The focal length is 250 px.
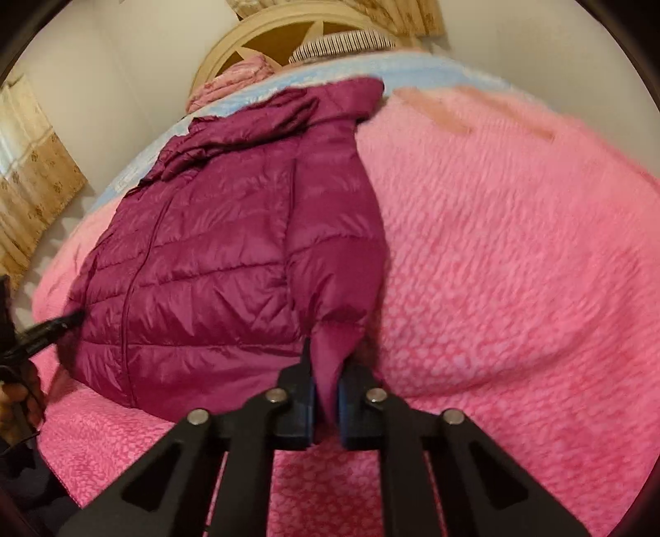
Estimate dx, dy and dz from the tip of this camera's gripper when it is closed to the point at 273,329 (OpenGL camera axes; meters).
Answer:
(-0.027, 0.012, -0.001)

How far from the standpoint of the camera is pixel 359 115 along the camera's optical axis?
255mm

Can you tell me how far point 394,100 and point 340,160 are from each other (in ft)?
0.752

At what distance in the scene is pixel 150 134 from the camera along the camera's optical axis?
1.733 metres

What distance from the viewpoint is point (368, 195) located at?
0.158m

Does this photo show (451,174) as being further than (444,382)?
Yes

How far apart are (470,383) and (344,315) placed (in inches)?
2.54

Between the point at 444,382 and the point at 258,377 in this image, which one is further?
the point at 258,377

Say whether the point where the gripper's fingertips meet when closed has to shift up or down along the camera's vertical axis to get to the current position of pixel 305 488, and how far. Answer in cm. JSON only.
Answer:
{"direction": "down", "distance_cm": 4.9}

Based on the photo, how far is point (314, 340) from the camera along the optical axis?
101mm

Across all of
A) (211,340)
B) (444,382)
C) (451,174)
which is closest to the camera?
(444,382)

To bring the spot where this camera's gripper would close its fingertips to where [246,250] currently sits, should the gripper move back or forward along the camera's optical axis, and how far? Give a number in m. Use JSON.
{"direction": "forward", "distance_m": 0.026}

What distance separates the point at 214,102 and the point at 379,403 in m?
1.560

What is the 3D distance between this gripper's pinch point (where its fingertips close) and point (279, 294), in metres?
0.040

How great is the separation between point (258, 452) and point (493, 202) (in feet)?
0.610

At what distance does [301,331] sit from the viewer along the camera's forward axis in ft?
0.405

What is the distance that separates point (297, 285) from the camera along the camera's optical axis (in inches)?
4.92

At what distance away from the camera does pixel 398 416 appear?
0.214 ft

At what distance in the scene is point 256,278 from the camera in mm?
143

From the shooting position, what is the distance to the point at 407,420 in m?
0.063

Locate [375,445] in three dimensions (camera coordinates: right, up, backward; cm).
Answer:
(1.6, -4.9, -6.4)

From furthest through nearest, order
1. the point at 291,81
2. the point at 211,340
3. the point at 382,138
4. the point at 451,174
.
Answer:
the point at 291,81 > the point at 382,138 > the point at 451,174 > the point at 211,340

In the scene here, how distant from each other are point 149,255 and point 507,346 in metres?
0.271

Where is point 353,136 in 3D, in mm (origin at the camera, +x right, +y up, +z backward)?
(31, 153, -233)

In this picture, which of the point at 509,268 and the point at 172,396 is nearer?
the point at 509,268

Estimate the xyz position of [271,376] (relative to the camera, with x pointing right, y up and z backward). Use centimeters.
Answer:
(-2.8, -4.9, -12.6)

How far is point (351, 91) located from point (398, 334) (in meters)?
0.315
